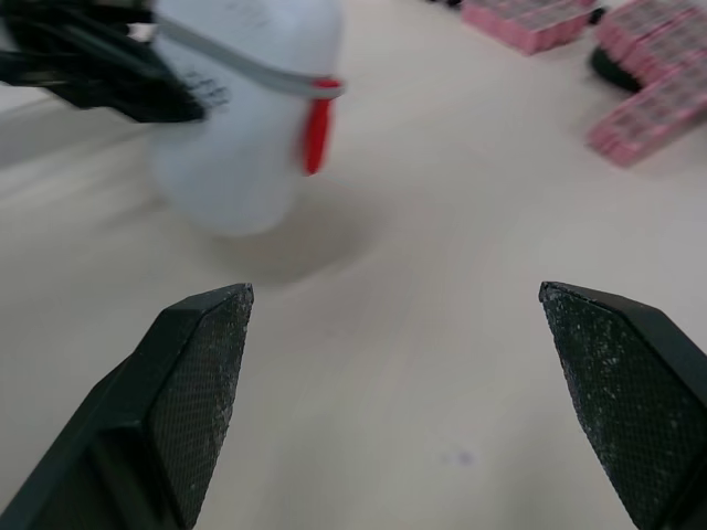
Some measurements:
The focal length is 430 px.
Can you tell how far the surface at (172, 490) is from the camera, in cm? Maybe 6.1 centimeters.
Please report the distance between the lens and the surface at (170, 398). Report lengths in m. 0.060 meters from the camera.
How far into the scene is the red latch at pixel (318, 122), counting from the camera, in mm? I'd say 162 millimeters.
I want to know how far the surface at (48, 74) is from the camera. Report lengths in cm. Maybe 15.4 centimeters.
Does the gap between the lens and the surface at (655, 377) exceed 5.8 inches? nope
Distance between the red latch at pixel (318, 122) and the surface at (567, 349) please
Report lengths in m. They're about 0.117 meters apart.
